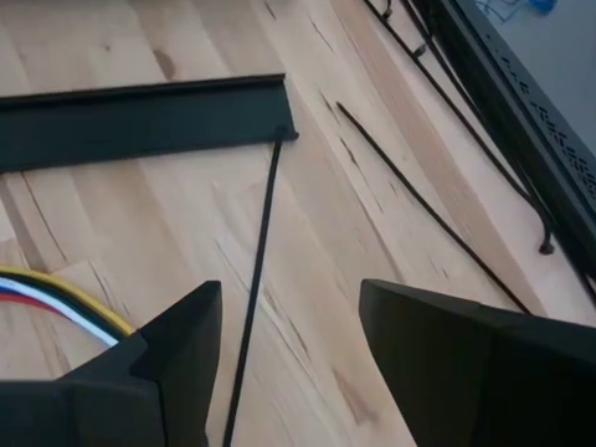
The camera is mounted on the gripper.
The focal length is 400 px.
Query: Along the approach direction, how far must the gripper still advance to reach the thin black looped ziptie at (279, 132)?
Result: Around 20.3 cm.
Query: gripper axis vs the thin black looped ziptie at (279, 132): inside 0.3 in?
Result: No.
